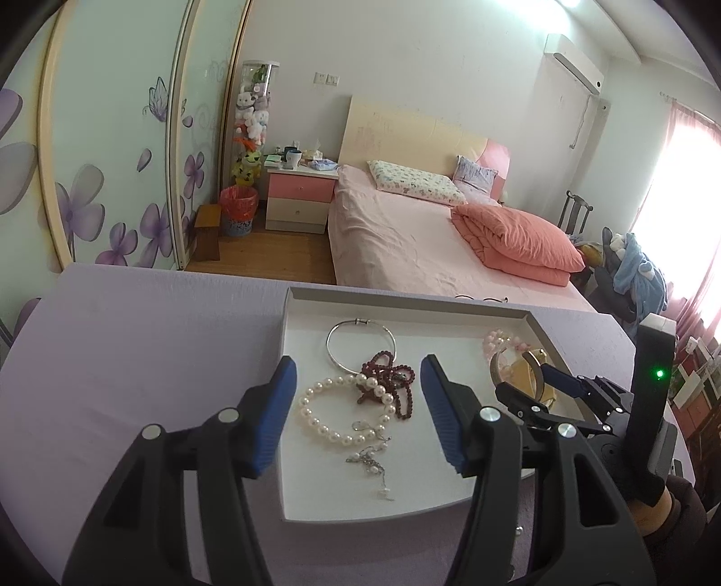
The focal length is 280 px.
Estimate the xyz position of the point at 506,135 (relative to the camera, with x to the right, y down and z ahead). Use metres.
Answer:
(1.344, -1.451, 1.954)

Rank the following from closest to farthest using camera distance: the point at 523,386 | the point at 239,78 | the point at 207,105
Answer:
the point at 523,386 → the point at 207,105 → the point at 239,78

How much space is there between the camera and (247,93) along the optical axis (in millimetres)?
1325

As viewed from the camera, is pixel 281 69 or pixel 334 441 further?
pixel 281 69

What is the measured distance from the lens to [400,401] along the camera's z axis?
0.23 metres

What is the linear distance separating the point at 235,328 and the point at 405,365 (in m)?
0.17

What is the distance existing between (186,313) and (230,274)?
1297 mm

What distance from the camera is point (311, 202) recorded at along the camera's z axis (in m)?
1.79

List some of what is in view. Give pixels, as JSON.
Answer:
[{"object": "pearl bracelet", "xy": [335, 405]}]

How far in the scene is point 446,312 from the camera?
0.32 m

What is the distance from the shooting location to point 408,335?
0.30 m

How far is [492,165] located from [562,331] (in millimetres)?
2217

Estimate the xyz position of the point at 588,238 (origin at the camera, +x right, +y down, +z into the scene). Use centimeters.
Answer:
(239.3, -58.1, 211.1)

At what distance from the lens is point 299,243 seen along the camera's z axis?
1815mm

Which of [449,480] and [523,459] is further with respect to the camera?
[449,480]

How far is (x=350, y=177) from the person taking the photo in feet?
5.70

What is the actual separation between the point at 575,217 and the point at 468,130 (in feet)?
4.61

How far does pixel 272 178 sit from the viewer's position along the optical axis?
163.4 cm
